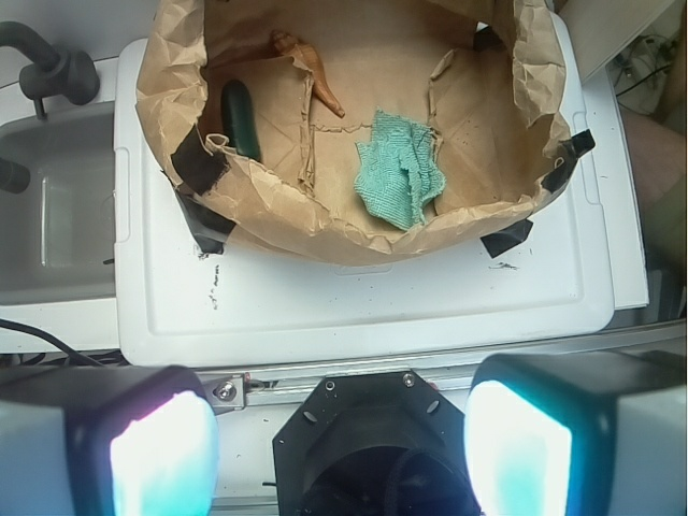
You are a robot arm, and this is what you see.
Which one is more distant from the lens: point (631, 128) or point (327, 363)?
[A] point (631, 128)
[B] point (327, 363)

[A] point (631, 128)

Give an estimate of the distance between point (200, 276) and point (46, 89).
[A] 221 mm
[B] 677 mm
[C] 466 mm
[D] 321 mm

[A] 221 mm

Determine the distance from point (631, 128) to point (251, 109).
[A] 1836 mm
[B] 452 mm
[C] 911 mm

[B] 452 mm

